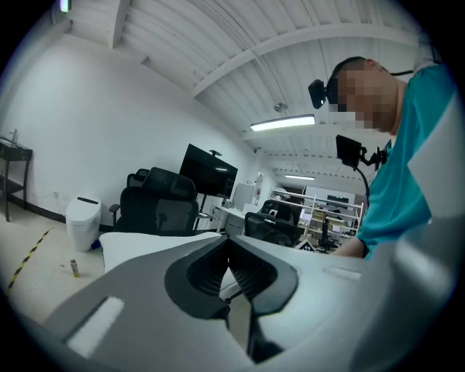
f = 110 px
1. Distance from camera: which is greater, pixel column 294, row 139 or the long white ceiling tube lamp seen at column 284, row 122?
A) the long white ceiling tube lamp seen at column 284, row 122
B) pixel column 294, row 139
B
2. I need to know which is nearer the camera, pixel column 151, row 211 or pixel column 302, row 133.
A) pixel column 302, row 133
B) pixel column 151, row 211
B
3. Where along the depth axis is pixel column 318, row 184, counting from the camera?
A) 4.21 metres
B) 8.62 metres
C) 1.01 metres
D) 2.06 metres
A
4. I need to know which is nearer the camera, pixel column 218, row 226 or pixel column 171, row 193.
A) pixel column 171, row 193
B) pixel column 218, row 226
A
